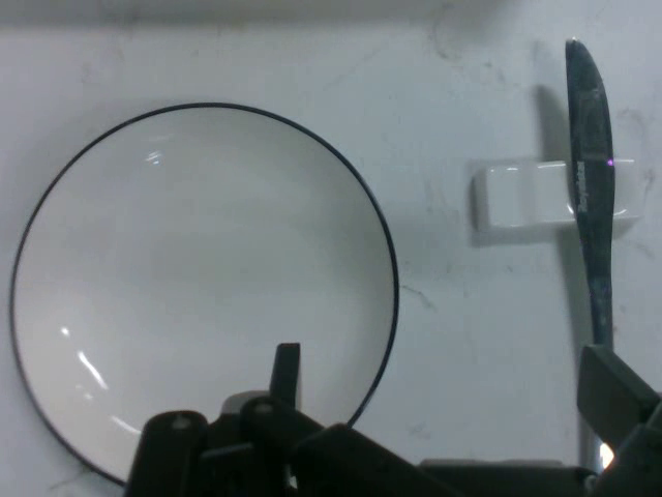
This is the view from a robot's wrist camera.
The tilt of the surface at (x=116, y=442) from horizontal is 43°.
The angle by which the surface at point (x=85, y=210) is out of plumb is 63°.
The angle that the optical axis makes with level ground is 82°.
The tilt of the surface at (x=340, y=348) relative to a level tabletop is 1°.
